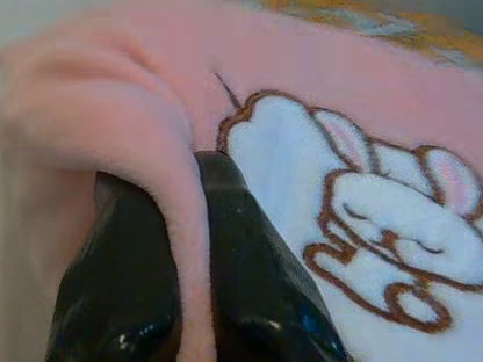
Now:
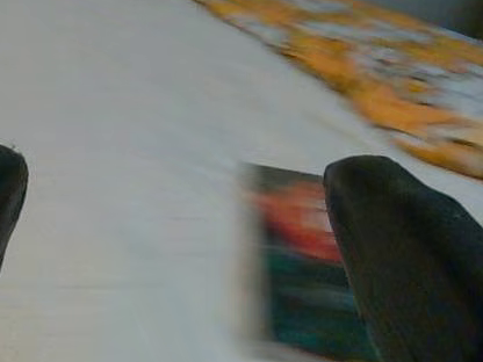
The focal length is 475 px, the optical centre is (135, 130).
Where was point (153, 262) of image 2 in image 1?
out of view
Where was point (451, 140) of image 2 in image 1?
hidden
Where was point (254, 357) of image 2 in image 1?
out of view
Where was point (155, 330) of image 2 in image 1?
out of view
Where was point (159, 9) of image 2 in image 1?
hidden
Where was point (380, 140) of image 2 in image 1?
hidden
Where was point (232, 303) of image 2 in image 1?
out of view
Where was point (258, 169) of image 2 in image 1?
hidden
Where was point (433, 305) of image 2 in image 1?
on the gripper
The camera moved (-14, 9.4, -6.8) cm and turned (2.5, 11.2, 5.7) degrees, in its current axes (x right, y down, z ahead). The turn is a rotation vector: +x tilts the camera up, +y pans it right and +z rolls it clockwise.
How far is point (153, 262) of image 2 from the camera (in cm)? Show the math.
Same point in image 1: out of view, so can't triangulate
Estimated depth ~ 31.8 cm
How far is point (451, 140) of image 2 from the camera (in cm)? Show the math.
Same point in image 1: hidden, so can't triangulate
Estimated depth ~ 55.5 cm
